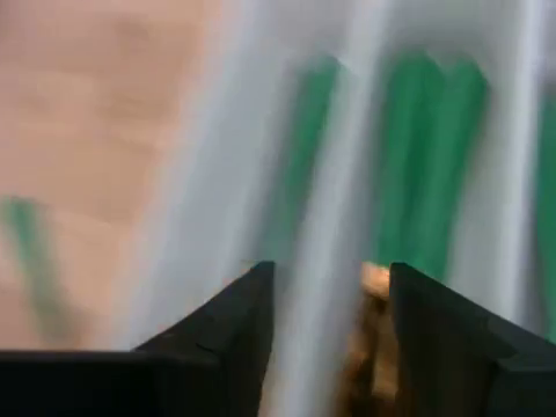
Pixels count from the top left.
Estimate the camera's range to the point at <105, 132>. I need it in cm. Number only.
23.9
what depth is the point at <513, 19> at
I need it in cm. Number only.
14.1
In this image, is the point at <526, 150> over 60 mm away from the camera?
yes
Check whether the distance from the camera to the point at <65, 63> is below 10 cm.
no
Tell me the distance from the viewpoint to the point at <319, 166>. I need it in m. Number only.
0.178
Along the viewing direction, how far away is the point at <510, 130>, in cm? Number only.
13.1
